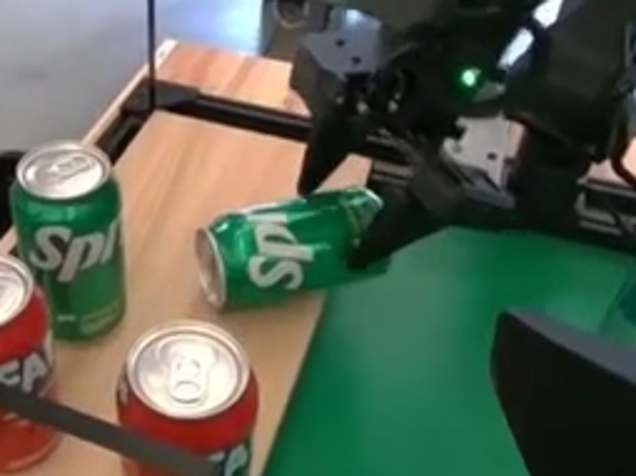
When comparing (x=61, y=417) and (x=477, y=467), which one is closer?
(x=61, y=417)

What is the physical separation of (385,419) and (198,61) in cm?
46.2

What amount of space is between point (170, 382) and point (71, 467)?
0.469 ft

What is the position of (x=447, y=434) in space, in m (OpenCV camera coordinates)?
(0.082, 0.131, 0.575)

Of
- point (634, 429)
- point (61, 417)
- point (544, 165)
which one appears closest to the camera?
point (634, 429)

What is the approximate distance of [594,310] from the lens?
682 mm

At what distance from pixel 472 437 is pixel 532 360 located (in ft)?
1.611

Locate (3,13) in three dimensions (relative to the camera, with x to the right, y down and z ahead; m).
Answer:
(-1.100, -0.795, 2.667)

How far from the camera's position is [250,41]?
2693mm

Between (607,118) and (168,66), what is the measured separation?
1.400 feet

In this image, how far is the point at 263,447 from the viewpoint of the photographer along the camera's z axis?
0.490 metres

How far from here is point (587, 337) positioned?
0.105m

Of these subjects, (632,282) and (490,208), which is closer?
(490,208)

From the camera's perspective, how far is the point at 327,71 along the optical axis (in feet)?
1.597

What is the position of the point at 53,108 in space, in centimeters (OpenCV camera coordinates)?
(-77.0, -38.0, 225.9)

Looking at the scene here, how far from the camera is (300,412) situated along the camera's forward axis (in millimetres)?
570

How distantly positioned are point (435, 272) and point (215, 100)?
0.273 m

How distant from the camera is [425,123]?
1.626ft

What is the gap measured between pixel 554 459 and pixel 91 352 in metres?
0.446

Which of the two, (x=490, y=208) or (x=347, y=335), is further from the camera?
(x=347, y=335)

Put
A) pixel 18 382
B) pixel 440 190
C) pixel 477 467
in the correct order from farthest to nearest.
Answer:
pixel 477 467
pixel 440 190
pixel 18 382

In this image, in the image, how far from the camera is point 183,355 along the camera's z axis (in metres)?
0.367

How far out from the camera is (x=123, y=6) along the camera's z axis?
2.793 meters
